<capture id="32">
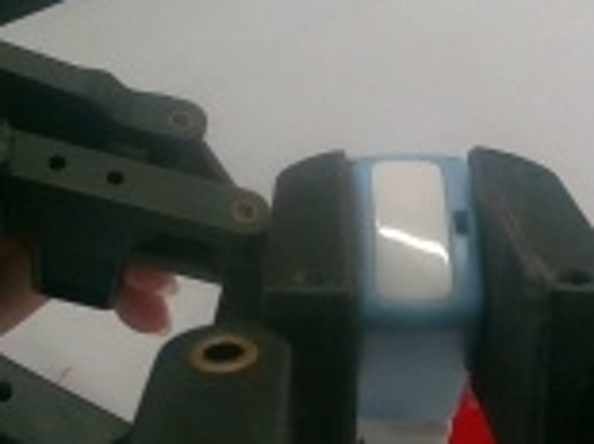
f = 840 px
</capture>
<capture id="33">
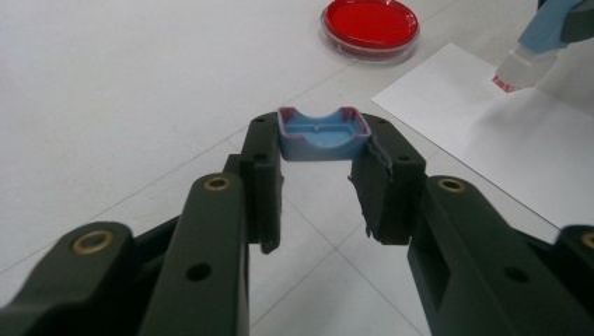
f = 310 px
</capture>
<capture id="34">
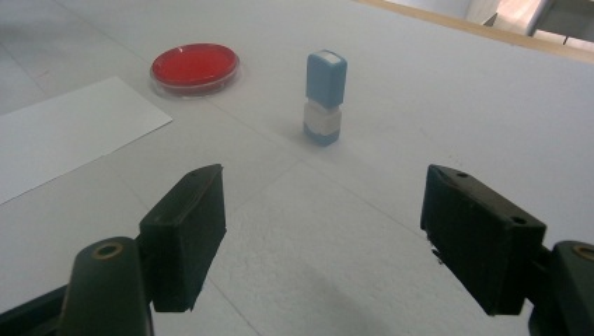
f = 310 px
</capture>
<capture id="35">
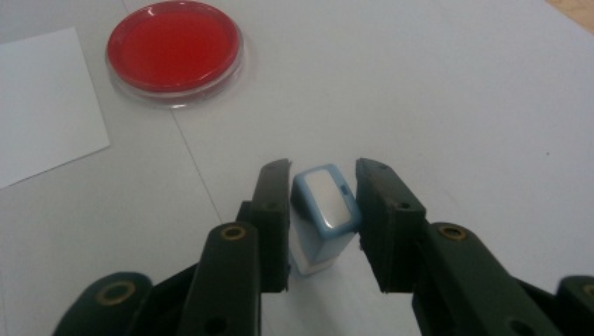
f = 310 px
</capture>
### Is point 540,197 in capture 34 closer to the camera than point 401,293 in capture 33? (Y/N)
N

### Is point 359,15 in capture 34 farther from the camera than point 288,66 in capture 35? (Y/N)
Y

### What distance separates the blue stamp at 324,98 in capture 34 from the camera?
19.3 centimeters

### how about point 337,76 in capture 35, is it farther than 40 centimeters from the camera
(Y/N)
N

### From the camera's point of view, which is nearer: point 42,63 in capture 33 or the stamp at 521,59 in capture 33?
the stamp at 521,59 in capture 33

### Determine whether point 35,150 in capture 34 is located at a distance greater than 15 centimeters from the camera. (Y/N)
Y

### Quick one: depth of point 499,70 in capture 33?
18.0 centimeters

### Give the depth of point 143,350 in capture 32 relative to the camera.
27.6 centimeters

